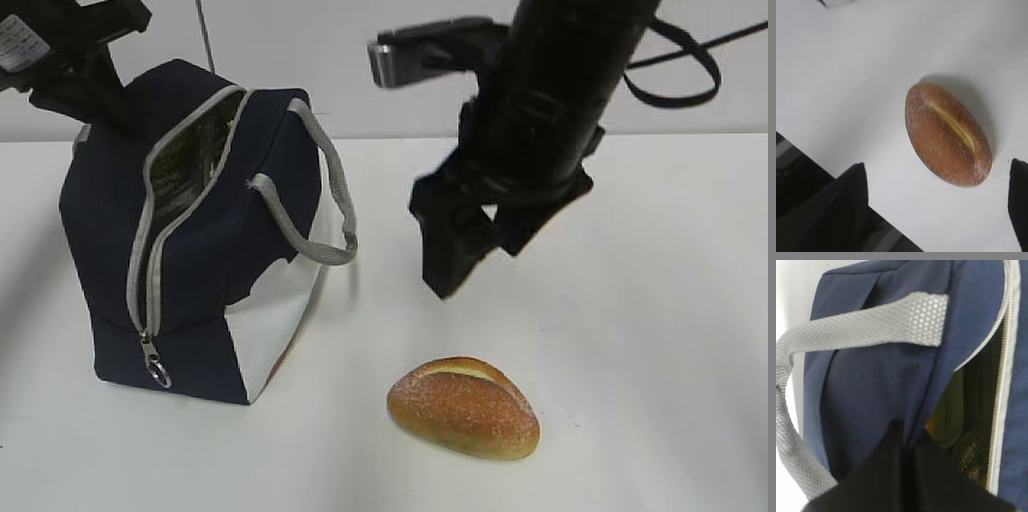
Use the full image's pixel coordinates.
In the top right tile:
| gripper tip distance to the bread at column 948, row 134 (centimeters) | 11.7 |
